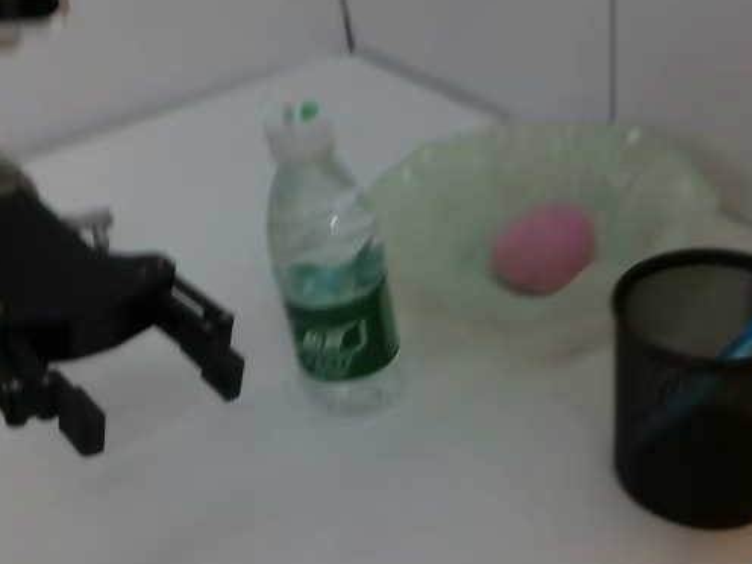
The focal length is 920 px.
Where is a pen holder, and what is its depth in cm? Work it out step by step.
Position in the image: (704, 419)
Edge pixels: (716, 250), (716, 528)
Apparent size = 528 - 250 = 278 px
Real size ≈ 12.7 cm
Depth = focal length × real size / apparent size = 920 × 12.7 / 278 = 42.0 cm
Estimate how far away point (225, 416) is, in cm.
54.1
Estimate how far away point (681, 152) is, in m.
0.597
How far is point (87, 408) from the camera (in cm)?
36.9
